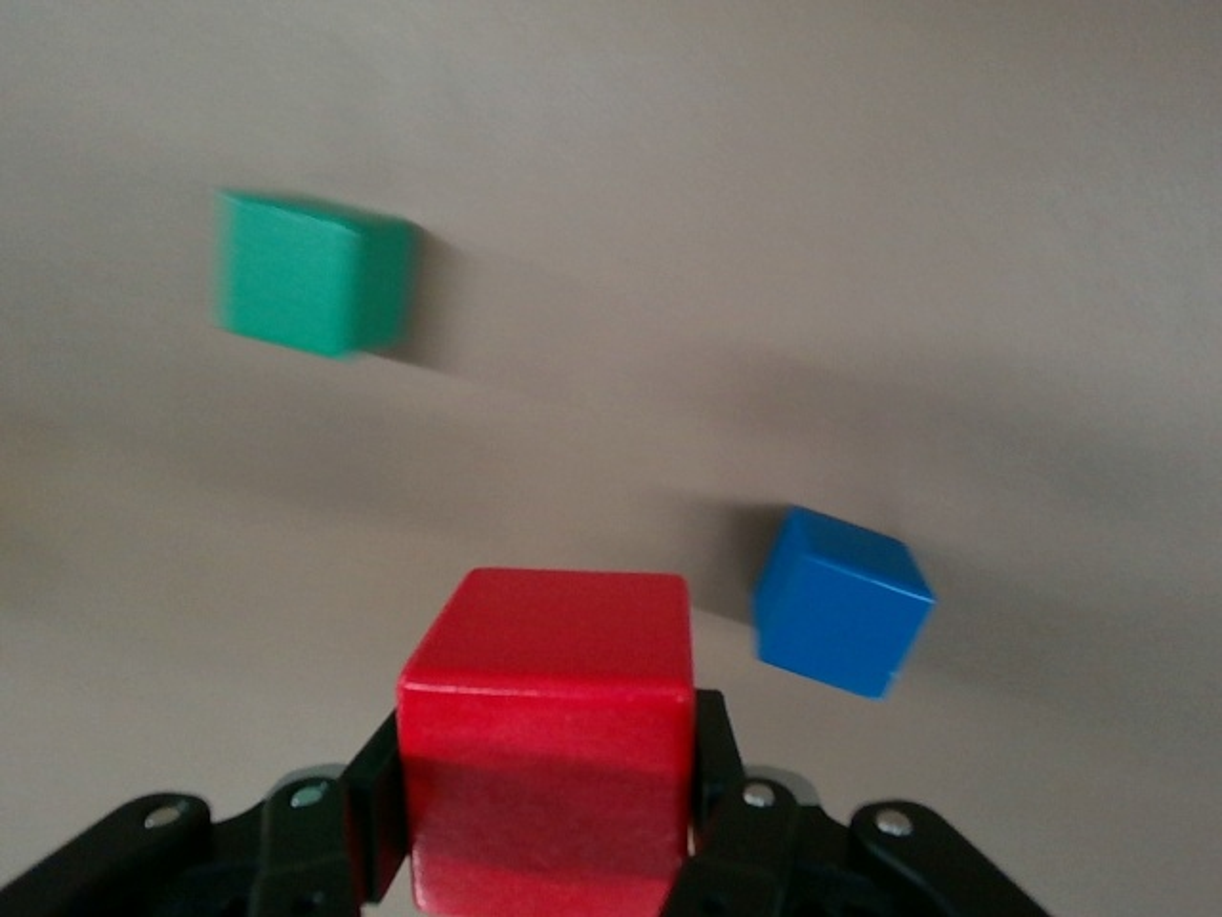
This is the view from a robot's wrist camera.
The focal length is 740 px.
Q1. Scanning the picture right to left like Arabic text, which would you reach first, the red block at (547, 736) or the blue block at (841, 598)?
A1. the blue block

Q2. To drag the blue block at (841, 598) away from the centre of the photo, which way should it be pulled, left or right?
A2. right

